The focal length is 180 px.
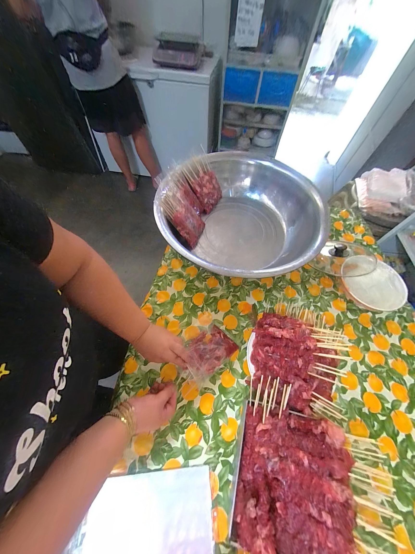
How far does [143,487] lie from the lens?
1.342ft

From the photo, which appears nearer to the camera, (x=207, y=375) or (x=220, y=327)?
(x=207, y=375)

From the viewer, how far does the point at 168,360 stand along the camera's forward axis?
0.449 meters

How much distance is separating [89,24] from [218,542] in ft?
7.171

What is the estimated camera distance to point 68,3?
100.0cm

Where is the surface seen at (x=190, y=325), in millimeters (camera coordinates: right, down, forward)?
(-55, 156, 589)

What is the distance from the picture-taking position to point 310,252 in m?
0.564

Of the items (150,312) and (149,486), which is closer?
(149,486)

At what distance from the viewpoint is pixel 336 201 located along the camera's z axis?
1.261 metres

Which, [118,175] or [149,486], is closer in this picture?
[149,486]

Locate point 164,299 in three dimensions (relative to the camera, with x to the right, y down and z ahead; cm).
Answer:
(-14.6, 7.7, 62.0)

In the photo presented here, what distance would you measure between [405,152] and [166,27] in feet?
6.495

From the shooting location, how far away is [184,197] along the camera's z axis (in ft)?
2.419

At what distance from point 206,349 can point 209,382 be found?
3.53 inches

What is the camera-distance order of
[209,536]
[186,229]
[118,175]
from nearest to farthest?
1. [209,536]
2. [186,229]
3. [118,175]

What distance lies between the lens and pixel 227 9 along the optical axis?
1263mm

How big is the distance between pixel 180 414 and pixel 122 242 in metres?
1.428

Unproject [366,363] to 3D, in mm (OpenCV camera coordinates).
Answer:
(480, 259, 553)

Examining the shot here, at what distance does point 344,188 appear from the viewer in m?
1.213

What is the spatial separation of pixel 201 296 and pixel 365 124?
7.758 feet

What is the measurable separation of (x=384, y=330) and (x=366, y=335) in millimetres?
65

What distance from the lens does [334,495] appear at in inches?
13.86

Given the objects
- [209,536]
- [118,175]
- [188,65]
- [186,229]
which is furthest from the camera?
[118,175]
